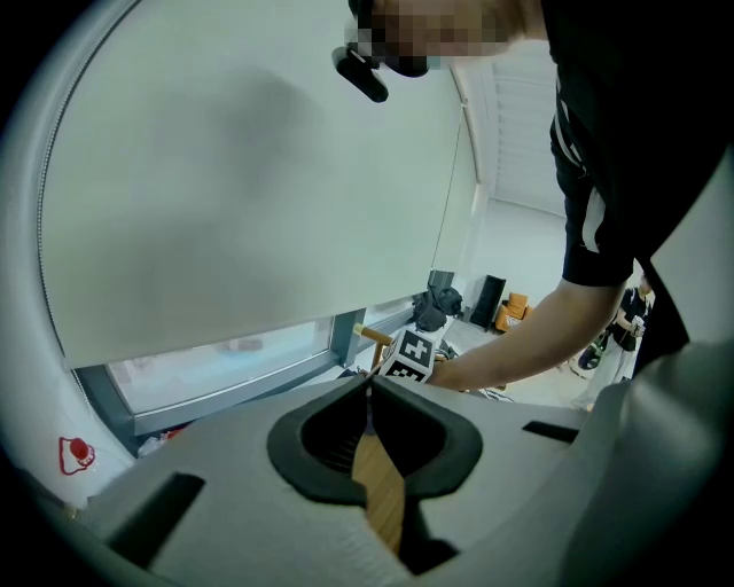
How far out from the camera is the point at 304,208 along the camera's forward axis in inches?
14.76

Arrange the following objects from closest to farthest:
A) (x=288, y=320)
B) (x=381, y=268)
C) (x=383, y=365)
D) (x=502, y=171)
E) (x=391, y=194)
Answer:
(x=383, y=365) < (x=288, y=320) < (x=391, y=194) < (x=381, y=268) < (x=502, y=171)

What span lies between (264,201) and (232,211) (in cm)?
6.8

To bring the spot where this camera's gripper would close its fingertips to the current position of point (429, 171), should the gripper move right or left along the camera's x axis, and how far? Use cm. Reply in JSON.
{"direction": "right", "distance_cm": 35.5}

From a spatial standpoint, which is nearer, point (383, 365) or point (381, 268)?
point (383, 365)

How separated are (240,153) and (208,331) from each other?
1.164 ft

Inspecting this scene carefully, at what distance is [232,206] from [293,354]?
71.1 centimetres

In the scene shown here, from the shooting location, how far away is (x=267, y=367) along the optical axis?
2.182ft

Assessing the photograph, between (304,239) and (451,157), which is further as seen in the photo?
(451,157)

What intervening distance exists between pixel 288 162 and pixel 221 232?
20.2 cm

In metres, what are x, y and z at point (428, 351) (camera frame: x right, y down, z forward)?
(0.098, 0.089, 0.255)

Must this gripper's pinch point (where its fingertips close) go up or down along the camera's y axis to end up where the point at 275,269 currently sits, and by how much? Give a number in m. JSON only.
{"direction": "up", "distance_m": 0.110}

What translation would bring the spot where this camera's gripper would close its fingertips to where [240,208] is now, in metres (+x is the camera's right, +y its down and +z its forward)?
(-0.245, -0.218, 0.156)

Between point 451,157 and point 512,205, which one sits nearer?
point 451,157

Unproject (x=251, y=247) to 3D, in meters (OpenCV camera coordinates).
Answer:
(-0.232, -0.098, 0.311)

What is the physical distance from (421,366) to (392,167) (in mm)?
683

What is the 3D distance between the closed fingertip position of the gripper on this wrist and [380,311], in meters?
1.308

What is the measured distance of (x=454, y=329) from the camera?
110.68 inches

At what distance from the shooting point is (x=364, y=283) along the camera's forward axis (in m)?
0.673

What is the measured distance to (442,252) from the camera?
149.8 cm

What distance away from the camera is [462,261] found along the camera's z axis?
2915 millimetres

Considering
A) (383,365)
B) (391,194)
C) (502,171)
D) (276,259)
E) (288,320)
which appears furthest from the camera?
(502,171)

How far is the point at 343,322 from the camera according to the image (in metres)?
0.833

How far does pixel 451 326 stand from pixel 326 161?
316.4 cm

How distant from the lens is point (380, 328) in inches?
52.87

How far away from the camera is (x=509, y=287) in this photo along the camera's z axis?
306.0cm

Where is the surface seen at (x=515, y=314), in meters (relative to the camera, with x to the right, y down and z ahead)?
(3.218, 0.431, 3.020)
